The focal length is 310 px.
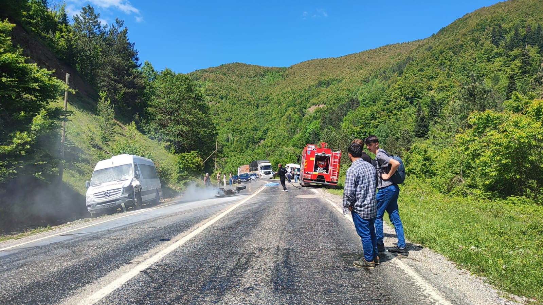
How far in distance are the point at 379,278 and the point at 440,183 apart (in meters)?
21.1

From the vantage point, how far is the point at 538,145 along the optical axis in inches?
578

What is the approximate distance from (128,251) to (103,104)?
109ft

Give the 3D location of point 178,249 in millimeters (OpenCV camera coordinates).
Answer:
(-1607, 1678, 5438)

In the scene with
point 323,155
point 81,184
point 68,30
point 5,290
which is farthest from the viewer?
point 68,30

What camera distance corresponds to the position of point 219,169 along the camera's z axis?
6191 centimetres

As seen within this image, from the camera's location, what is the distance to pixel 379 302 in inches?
130

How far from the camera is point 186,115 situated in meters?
44.3

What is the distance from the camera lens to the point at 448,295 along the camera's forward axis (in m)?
3.55

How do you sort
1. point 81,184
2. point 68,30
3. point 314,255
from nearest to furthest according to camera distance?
point 314,255 → point 81,184 → point 68,30

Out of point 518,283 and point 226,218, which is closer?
point 518,283

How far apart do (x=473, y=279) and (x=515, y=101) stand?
20.7 m

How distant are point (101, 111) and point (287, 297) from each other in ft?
114

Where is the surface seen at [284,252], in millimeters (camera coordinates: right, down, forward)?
(217, 1680, 5297)

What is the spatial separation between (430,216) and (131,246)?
25.4ft

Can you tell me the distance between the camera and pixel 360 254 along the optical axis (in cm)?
516

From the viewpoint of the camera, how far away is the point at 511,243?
20.0 feet

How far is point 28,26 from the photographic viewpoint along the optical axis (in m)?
36.6

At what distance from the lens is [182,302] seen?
3.25 m

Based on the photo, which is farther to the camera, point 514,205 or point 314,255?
point 514,205

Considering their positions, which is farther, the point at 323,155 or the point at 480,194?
the point at 323,155

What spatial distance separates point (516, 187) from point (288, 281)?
1786 centimetres

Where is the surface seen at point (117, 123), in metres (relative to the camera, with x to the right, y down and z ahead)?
(-21.15, -3.97, 43.28)
